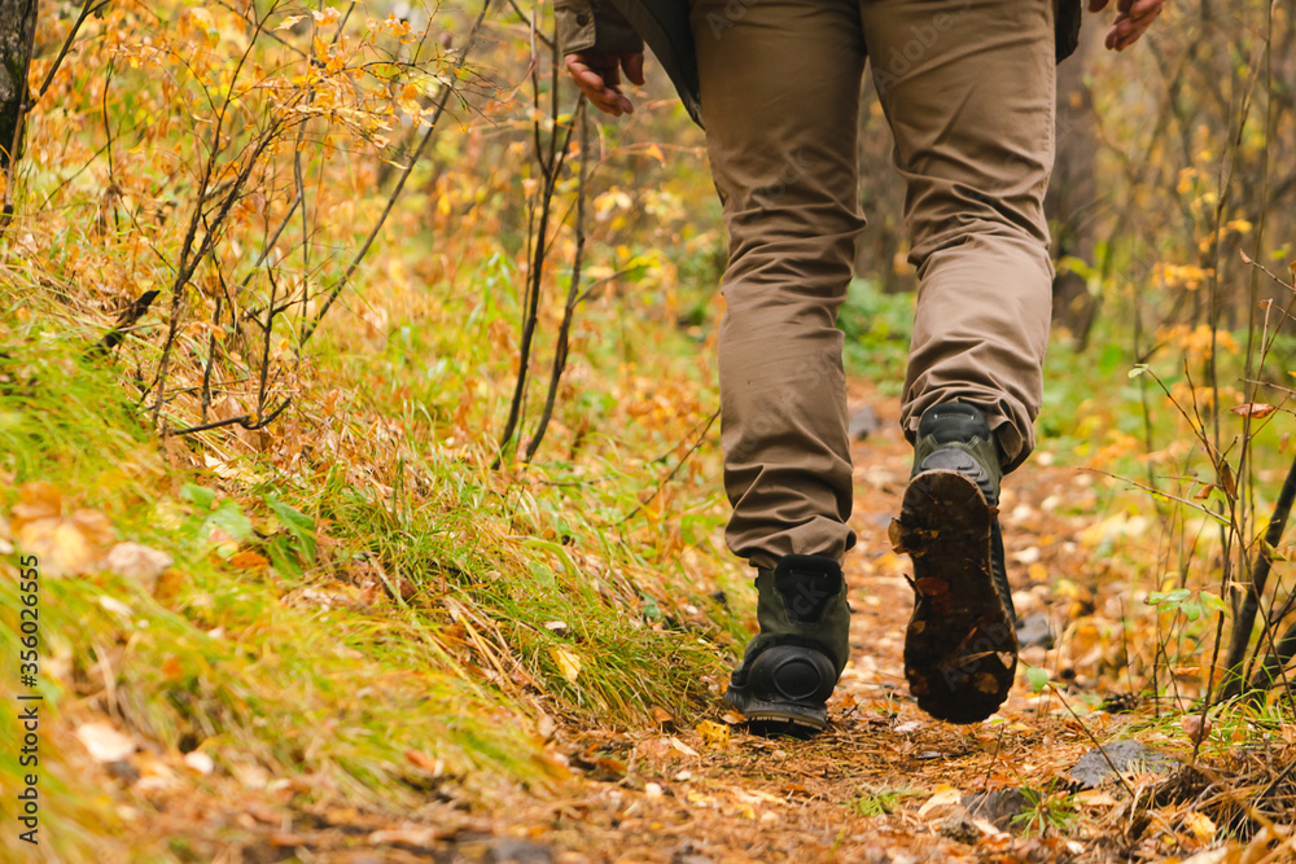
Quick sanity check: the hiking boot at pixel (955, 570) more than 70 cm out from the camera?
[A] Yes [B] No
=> [A]
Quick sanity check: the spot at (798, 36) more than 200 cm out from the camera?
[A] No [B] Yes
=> [A]
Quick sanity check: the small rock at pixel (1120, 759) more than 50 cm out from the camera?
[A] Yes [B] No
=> [A]
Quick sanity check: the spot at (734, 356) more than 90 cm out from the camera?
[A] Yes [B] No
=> [A]
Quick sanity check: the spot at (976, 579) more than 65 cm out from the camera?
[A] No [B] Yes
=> [B]
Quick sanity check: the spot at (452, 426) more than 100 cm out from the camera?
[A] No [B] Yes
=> [B]
